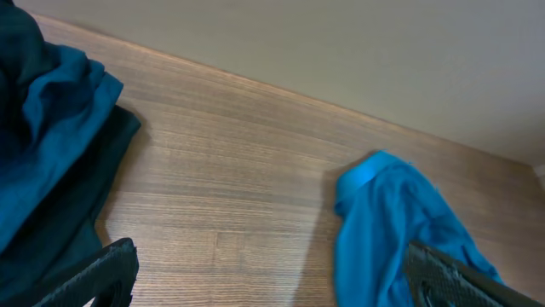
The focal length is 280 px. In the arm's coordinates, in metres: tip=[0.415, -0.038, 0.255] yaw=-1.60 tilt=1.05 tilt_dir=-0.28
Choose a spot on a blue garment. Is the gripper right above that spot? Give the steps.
Blue garment: pixel (392, 209)
Going straight down, the gripper lands at: (175, 296)
Error right in the image ≈ 0.309 m
Error up in the image ≈ 0.134 m
Image right, in the arm's axes = (cos(yaw), sin(yaw)) = (cos(-1.60), sin(-1.60)) = (-0.029, -1.000)
Image up, in the arm's axes = (-sin(yaw), cos(yaw)) = (1.000, -0.029)
Move = error right · image right + error up · image up = 0.309 · (-0.029, -1.000) + 0.134 · (1.000, -0.029) = (0.125, -0.313) m
Target = tip + move = (0.415, -0.038) + (0.125, -0.313) = (0.540, -0.351) m
Distance to move = √(0.125² + (-0.313)²) = 0.337 m
Lined up (within 0.02 m)? 0.337 ≥ 0.02, so no
